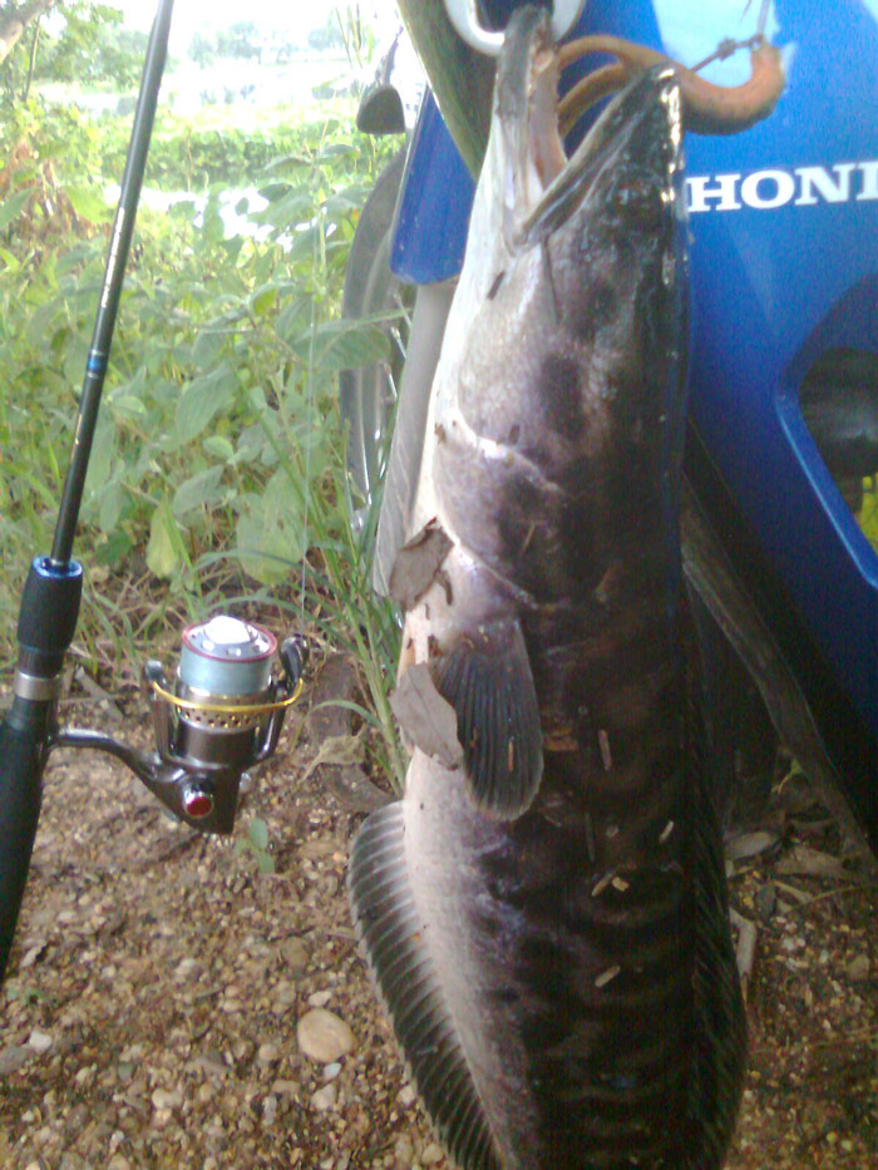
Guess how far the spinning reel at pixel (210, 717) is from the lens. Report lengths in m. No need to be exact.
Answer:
0.56
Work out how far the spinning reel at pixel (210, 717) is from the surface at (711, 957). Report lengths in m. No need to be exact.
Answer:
0.23
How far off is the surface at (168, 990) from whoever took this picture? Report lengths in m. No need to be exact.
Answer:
0.61
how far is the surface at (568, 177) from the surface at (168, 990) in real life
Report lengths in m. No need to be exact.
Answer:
0.41
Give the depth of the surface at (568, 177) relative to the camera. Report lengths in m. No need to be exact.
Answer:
0.40
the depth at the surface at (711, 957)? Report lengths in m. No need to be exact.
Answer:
0.51
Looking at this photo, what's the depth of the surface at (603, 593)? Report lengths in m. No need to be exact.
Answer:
0.44
